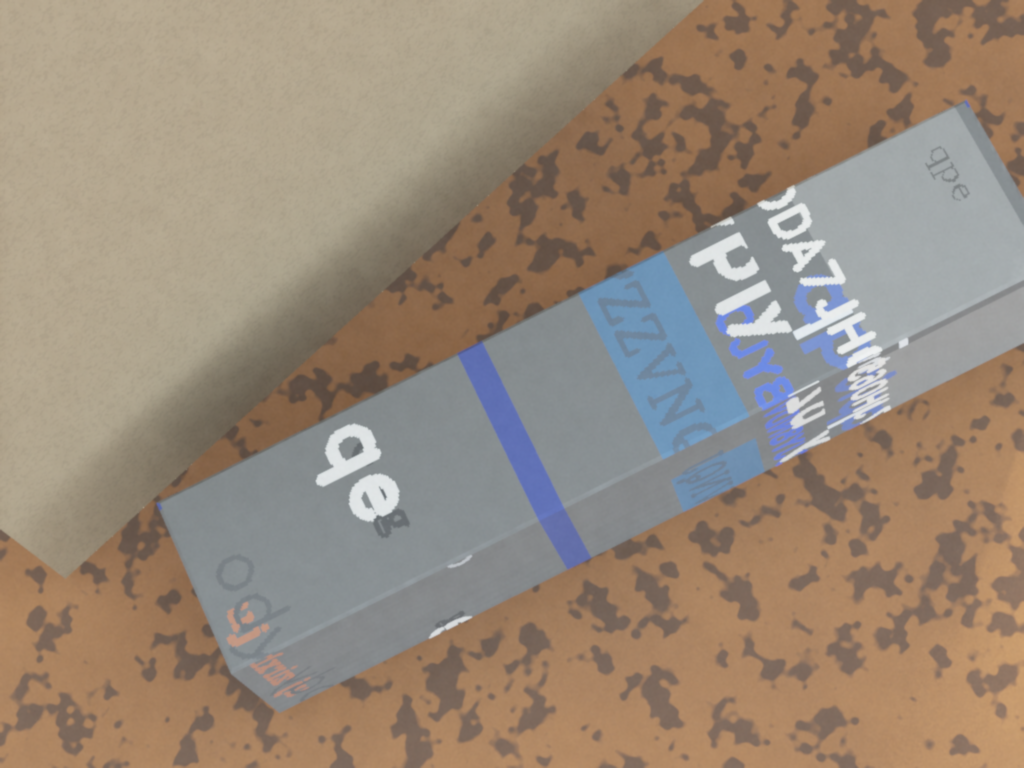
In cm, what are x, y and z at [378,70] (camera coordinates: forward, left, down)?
(57.2, 2.7, -6.3)

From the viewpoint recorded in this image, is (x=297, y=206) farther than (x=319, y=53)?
Yes

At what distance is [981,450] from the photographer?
0.62 m

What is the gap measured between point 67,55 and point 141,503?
178 millimetres

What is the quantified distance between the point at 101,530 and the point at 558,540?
0.354 feet

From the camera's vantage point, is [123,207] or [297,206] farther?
[297,206]

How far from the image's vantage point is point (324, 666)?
61.0cm

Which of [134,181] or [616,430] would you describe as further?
[616,430]

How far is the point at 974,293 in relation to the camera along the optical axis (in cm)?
58.5

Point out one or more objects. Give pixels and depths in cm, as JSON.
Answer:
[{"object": "box", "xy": [608, 411], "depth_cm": 59.0}]

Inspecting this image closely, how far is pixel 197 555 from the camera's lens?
0.59 metres

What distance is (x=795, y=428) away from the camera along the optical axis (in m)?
0.61

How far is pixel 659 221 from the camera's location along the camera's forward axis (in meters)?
0.65

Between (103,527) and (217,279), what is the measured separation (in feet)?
0.26

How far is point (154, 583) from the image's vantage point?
641 mm

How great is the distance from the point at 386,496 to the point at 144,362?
0.189 ft

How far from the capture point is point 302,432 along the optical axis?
599mm

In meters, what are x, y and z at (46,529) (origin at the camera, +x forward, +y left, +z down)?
(0.619, 0.101, 0.032)
